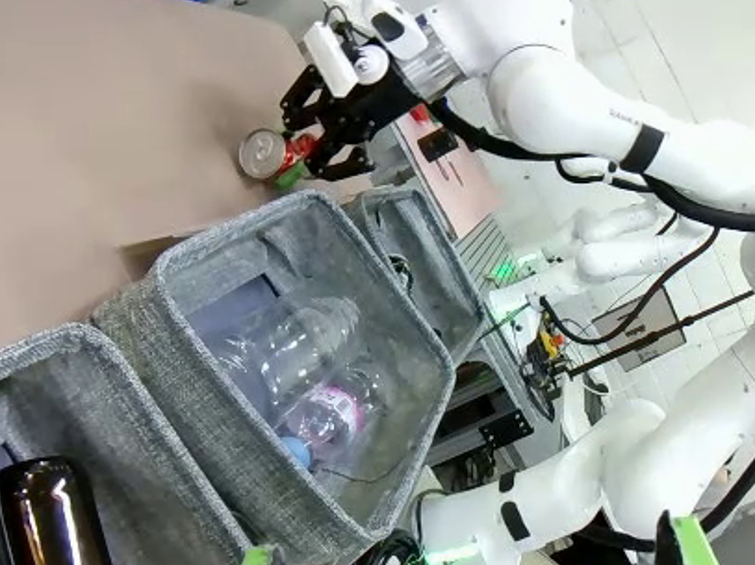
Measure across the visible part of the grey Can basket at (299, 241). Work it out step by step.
Real span ≈ 22.7 cm
Edge pixels: (198, 235), (399, 515)
Apparent span = √((399 - 198)² + (515 - 235)²) = 345 px
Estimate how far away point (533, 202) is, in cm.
349.4
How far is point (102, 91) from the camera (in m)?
0.492
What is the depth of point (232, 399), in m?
0.363
